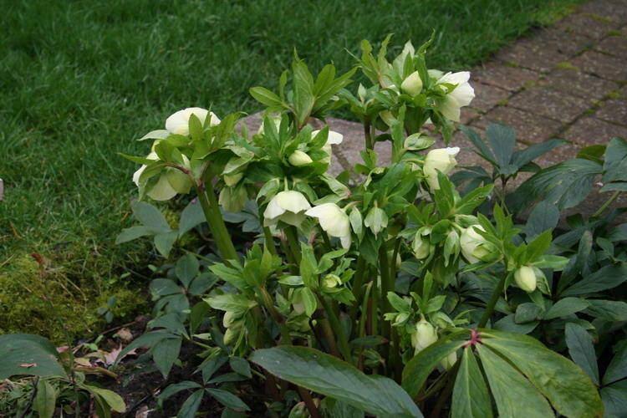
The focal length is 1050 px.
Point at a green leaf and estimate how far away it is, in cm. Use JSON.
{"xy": [427, 363], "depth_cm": 112.1}
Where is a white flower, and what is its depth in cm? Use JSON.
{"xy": [166, 180], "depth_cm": 118.4}
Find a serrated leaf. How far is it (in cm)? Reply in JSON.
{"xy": [582, 350], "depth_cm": 128.6}
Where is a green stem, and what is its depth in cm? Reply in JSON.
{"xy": [384, 295], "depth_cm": 128.8}
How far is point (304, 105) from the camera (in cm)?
123.3
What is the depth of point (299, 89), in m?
1.223
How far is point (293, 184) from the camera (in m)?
1.161
